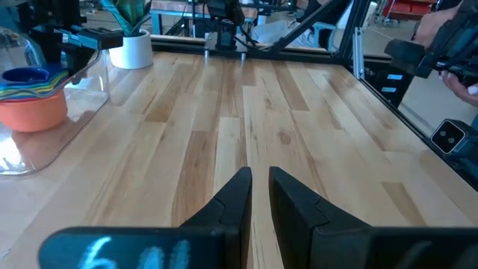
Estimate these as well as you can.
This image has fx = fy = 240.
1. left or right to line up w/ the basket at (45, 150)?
Left.
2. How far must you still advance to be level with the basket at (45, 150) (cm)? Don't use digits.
Twenty centimetres.
